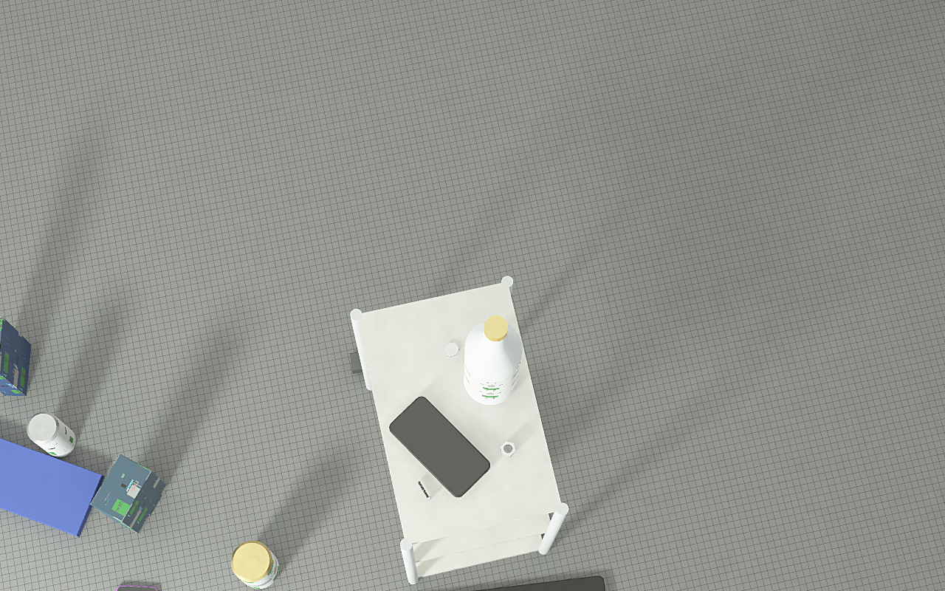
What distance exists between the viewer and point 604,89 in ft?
9.96

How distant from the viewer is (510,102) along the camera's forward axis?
3.03m

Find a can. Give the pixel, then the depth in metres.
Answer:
[255, 564], 2.682 metres

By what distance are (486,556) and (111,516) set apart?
61.5 cm

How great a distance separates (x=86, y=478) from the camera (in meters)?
2.81

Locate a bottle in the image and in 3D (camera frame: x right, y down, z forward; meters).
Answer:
(492,360), at (0.025, 0.085, 2.181)

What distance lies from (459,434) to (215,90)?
97.2 centimetres

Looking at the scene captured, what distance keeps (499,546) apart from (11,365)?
85.9 cm

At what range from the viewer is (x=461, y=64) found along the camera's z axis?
3044 mm

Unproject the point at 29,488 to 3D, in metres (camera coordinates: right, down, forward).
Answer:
(-0.739, 0.322, 2.808)

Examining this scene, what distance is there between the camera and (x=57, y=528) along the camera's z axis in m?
2.79

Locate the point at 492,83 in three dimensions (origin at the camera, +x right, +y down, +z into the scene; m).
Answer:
(0.037, -0.381, 3.035)

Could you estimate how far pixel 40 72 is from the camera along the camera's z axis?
3.03m

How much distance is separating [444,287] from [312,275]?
231 millimetres

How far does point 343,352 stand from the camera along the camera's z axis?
2.90m

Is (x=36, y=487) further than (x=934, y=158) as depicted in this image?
No

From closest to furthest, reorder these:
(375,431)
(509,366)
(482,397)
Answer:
(509,366) → (482,397) → (375,431)

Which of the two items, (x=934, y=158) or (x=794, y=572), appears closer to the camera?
(x=794, y=572)

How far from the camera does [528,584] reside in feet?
9.15
